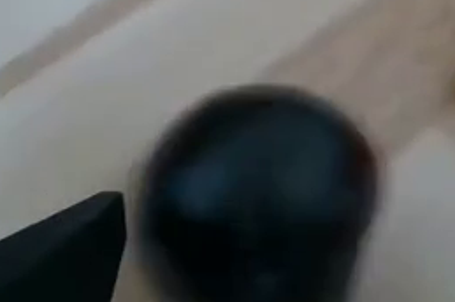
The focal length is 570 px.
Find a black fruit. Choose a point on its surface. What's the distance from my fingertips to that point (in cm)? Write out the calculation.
Where the fingertips would meet: pixel (330, 219), depth ~ 10.9 cm
Black fruit: pixel (259, 190), depth ~ 10.8 cm
Ahead = object depth - fingertip depth = 10.8 - 10.9 = -0.1 cm
Right of the fingertips ~ -1.4 cm
Down from the fingertips ~ -0.6 cm
Total distance = sqrt(ahead**2 + right**2 + down**2) = sqrt((-0.1)**2 + (-1.4)**2 + (-0.6)**2) = 1.5 cm
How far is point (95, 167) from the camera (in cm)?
16.3
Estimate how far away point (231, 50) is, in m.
0.181
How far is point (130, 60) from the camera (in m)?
0.178
